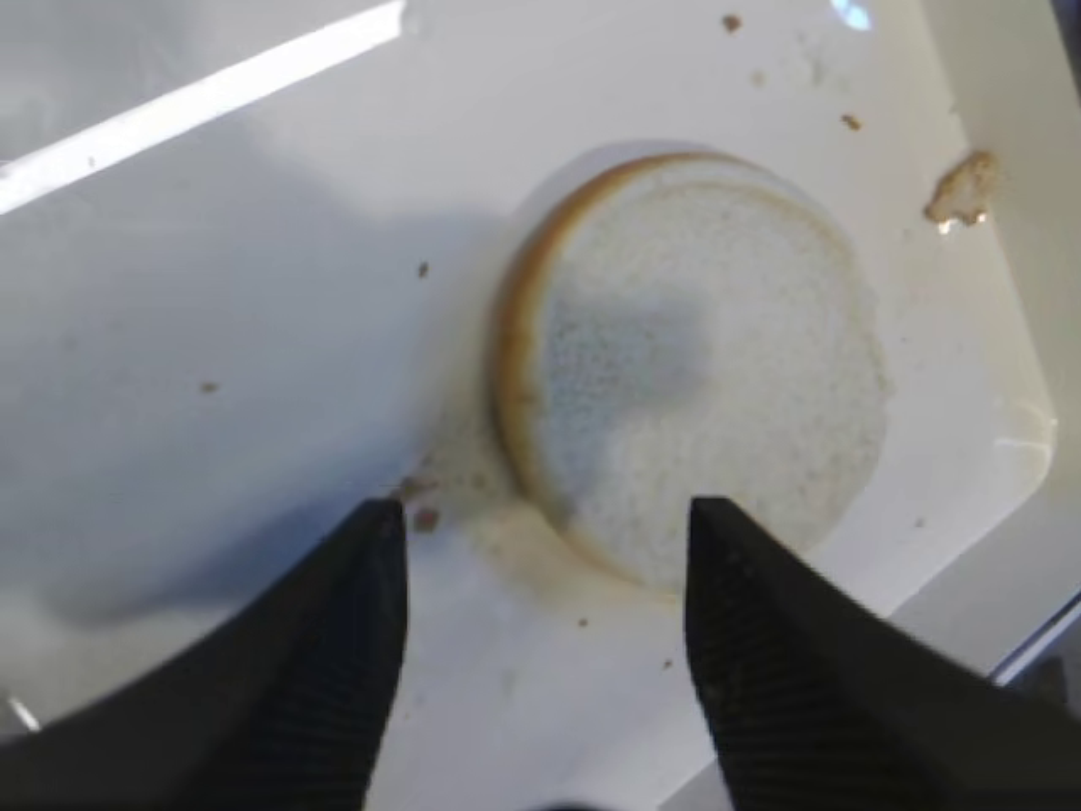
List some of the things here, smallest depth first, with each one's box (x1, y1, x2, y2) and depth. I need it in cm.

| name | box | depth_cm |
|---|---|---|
| brown crumb | [388, 475, 437, 503] | 15.7 |
| brown crumb | [412, 507, 441, 534] | 15.9 |
| brown crumb | [924, 150, 998, 233] | 20.1 |

